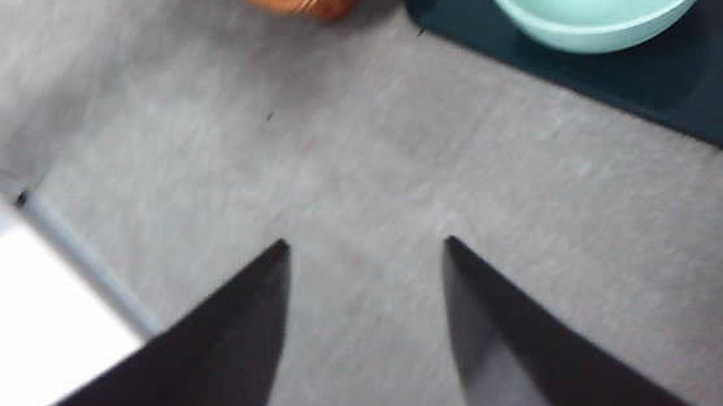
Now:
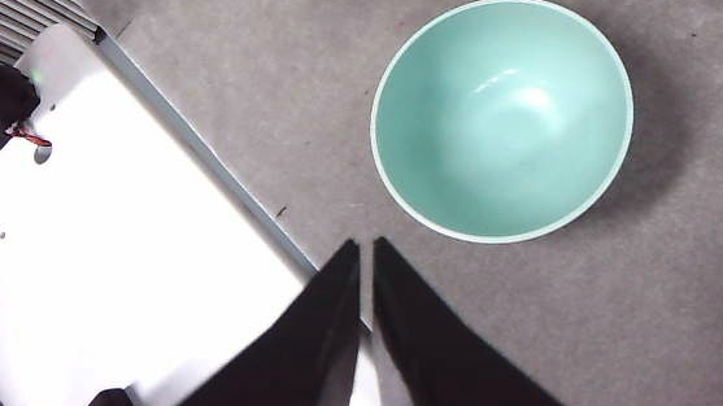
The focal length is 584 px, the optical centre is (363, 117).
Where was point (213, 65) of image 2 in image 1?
[130, 207]
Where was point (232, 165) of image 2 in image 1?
[151, 307]
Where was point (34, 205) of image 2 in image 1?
out of view
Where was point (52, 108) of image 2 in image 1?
out of view
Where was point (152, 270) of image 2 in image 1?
out of view
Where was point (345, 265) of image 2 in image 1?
on the gripper
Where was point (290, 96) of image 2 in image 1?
[205, 229]
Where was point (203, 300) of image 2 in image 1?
out of view
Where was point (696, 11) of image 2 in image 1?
[554, 112]
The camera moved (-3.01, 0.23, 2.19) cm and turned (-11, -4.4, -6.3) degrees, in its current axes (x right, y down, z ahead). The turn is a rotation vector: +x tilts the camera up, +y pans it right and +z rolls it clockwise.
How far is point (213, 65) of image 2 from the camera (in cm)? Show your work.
Same point in image 1: (130, 207)
Lens distortion: small
Corrected for the turn = (130, 207) rotated by (11, 4.4, 6.3) degrees = (180, 71)
Disparity in x = 180 - 213 = -33 px
Pixels from centre = 180 - 363 = -183 px
Depth = (focal length * move right - pixels from centre * move ahead) / disparity = (584 * (-3.01) - (-183) * 2.19) / (-33) = (-1757.84 - (-400.77)) / (-33) = -1357.07 / (-33) = 41.1 cm
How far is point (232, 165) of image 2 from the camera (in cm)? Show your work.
Same point in image 1: (151, 307)
Lens distortion: small
Corrected for the turn = (151, 307) rotated by (11, 4.4, 6.3) degrees = (195, 166)
Disparity in x = 195 - 232 = -37 px
Pixels from centre = 195 - 363 = -168 px
Depth = (focal length * move right - pixels from centre * move ahead) / disparity = (584 * (-3.01) - (-168) * 2.19) / (-37) = (-1757.84 - (-367.92)) / (-37) = -1389.92 / (-37) = 37.6 cm
